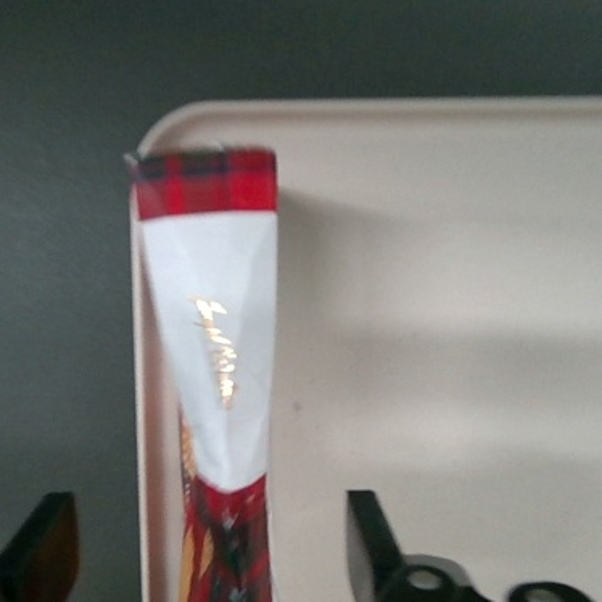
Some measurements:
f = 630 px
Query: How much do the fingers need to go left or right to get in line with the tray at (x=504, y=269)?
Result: right by 12.3 centimeters
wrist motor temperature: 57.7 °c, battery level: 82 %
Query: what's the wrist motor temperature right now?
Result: the wrist motor temperature is 57.7 °c.
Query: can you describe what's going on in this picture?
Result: a long packet with red plaid, a white section and shiny gold lettering is lying along the left side of a pale, round-cornered tray. the tray is on a dark surface, and black gripper parts poke in at the bottom. the picture is a bit blurry.
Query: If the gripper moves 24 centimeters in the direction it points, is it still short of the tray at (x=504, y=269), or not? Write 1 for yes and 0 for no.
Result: 0
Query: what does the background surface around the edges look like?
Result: a plain dark grey-green surface
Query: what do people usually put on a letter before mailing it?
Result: a postage stamp
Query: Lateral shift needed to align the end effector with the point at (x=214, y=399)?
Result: right by 0.3 centimeters
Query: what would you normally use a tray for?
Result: holding or carrying things
